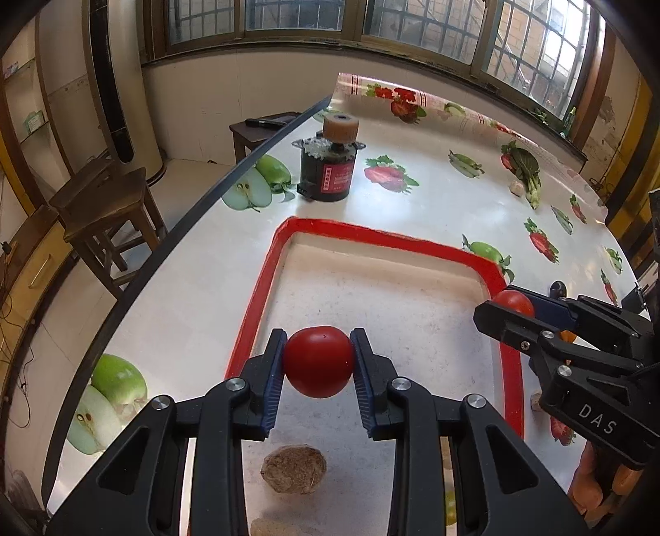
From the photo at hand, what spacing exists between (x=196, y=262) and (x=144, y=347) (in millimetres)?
80

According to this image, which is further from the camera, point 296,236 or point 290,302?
point 296,236

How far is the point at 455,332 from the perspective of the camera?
0.184 m

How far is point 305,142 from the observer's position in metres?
0.242

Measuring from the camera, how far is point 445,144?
16.21 inches

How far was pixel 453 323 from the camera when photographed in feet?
0.619

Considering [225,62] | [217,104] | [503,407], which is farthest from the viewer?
[217,104]

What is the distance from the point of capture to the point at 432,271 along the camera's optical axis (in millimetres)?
216

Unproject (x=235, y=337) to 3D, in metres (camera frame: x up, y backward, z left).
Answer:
(-0.047, -0.169, 0.058)

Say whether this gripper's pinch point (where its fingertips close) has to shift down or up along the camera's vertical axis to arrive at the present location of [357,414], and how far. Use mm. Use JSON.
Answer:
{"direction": "down", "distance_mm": 59}

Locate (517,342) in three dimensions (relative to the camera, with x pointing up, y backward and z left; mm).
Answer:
(-34, -90, -96)

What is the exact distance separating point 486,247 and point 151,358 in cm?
34.6

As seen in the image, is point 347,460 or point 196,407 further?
point 347,460

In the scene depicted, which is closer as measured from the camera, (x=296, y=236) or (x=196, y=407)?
(x=196, y=407)

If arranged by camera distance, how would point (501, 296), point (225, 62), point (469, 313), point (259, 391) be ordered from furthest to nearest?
point (225, 62), point (469, 313), point (501, 296), point (259, 391)

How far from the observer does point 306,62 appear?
36.75 inches

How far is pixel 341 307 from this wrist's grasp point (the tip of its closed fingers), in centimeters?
6.4

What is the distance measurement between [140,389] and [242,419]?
12.7cm

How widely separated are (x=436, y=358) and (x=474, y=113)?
450mm

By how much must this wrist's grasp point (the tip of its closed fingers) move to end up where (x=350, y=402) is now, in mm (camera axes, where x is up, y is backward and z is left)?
(-52, -19, -22)

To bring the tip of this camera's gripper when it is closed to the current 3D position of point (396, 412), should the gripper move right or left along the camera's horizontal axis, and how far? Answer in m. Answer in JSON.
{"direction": "right", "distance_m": 0.024}

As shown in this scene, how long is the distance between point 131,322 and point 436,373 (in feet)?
0.750

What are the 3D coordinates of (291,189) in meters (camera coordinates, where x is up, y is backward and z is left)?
(0.090, -0.273, 0.028)

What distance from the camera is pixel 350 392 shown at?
0.504 ft

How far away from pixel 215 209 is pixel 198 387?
15.3cm

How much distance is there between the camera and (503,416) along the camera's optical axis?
133 millimetres

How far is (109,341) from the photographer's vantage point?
0.133m
